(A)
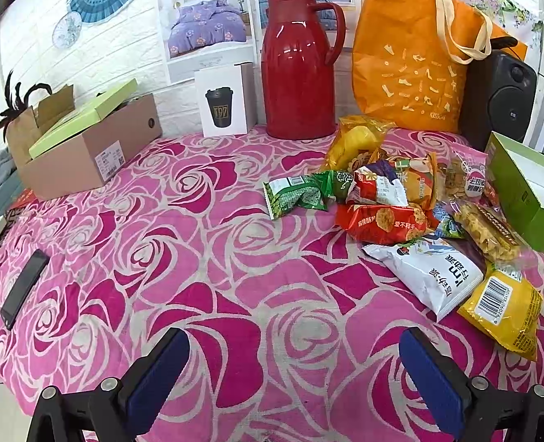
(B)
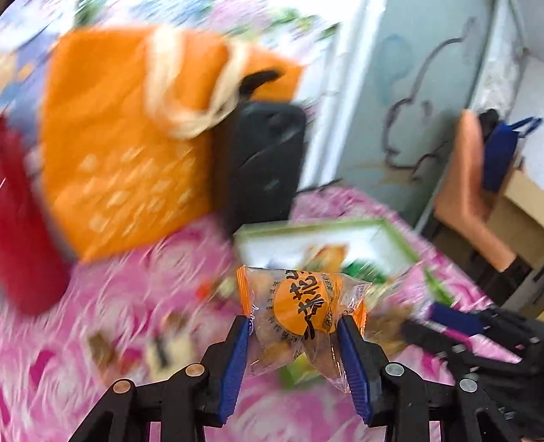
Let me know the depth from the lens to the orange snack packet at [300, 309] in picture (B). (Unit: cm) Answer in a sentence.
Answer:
The orange snack packet at [300, 309] in picture (B) sits about 10.8 centimetres away.
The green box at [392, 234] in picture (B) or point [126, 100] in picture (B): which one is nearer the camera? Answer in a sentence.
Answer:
Point [126, 100] in picture (B) is closer.
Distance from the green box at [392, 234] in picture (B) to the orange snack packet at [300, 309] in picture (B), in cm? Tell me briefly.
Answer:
Just about 37.3 centimetres.
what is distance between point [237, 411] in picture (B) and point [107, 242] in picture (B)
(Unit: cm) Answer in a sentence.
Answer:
It's about 28.5 centimetres.
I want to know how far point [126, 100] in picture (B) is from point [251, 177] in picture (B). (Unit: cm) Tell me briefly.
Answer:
Straight line: 20.4 centimetres.
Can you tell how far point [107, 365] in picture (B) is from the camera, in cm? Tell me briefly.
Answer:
Depth: 21.7 centimetres.
